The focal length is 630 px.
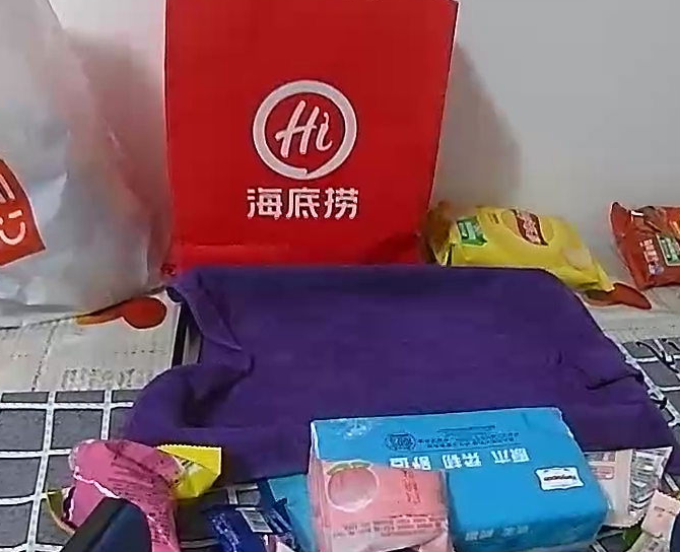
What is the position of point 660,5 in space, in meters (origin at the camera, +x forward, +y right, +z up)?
(0.588, 0.348, 0.313)

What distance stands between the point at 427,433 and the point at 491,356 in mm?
179

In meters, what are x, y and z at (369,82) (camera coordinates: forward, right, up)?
(0.483, 0.021, 0.155)

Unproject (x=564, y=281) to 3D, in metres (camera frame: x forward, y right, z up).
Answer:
(0.593, 0.222, -0.004)

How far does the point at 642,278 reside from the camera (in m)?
0.632

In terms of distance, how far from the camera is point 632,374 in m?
0.425

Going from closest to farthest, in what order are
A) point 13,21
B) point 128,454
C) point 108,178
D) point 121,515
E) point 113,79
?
1. point 121,515
2. point 128,454
3. point 13,21
4. point 108,178
5. point 113,79

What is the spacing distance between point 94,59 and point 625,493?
566 millimetres

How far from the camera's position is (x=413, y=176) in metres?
0.527

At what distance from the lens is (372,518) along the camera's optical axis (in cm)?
26.6

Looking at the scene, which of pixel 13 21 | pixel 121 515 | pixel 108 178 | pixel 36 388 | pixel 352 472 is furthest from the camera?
pixel 108 178

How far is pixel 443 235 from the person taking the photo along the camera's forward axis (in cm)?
60.7

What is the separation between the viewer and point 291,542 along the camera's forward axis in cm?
32.0

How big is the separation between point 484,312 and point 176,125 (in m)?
0.309

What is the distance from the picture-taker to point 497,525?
11.45 inches

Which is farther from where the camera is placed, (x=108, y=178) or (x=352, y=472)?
(x=108, y=178)

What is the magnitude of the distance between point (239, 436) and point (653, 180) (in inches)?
23.95

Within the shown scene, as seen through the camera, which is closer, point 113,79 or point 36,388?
point 36,388

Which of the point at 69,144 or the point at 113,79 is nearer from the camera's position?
the point at 69,144

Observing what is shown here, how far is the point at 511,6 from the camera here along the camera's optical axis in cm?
57.4

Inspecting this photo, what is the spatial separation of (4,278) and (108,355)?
11.4cm

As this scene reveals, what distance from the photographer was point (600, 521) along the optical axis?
0.301 m

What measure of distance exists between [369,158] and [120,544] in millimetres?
453
